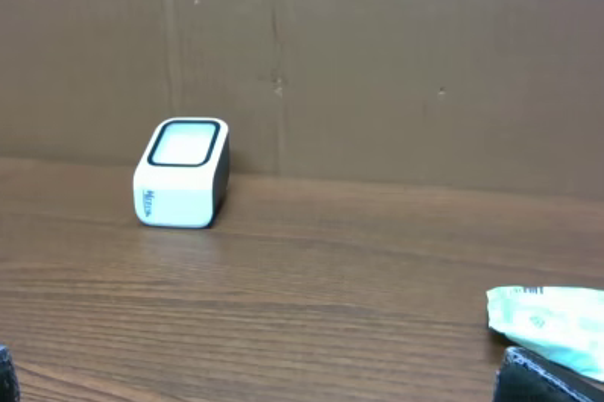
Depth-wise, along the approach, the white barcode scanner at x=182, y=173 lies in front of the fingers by 41.5 centimeters.
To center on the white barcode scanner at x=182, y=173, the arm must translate left.
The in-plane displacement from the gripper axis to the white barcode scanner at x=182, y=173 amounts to 7.8 centimeters to the left and 12.8 centimeters down.
